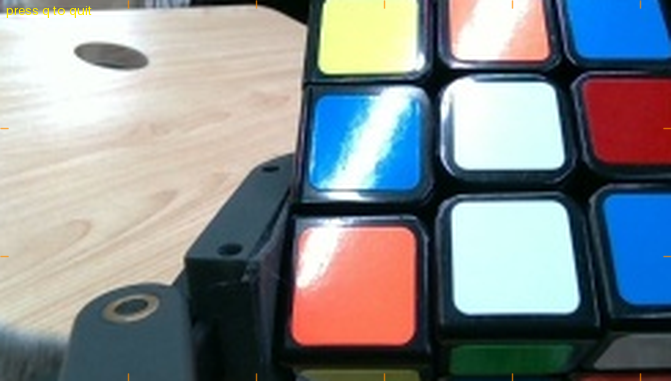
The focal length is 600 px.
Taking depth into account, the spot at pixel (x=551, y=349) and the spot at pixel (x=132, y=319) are 5 cm apart.
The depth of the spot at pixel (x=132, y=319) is 7 cm.
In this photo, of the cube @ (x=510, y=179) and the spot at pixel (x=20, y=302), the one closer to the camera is the cube @ (x=510, y=179).
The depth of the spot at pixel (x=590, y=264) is 7 cm.
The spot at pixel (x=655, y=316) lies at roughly 7 cm from the camera.
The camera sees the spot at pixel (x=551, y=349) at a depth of 7 cm.
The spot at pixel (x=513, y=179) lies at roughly 8 cm from the camera.
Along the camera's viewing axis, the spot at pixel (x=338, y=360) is 8 cm out.
